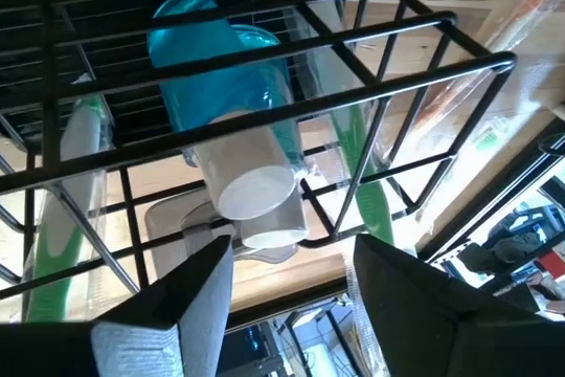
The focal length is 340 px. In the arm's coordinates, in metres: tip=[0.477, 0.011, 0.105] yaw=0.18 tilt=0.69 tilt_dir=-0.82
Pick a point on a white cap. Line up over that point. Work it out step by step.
White cap: at (251, 199)
Where the gripper would land: (291, 231)
Offset right in the image ~ -0.012 m
Offset up in the image ~ 0.027 m
Image right, in the arm's axes = (cos(yaw), sin(yaw)) = (cos(0.18), sin(0.18)) = (0.984, 0.179)
Image up, in the arm's axes = (-sin(yaw), cos(yaw)) = (-0.179, 0.984)
Move = offset right * image right + offset up * image up = -0.012 * (0.984, 0.179) + 0.027 * (-0.179, 0.984) = (-0.017, 0.024) m
Target = tip + move = (0.477, 0.011) + (-0.017, 0.024) = (0.460, 0.035) m
Length of the move = sqrt((-0.017)**2 + 0.024**2) = 0.029 m
Lined up already (within 0.02 m)? 0.029 >= 0.02, so no
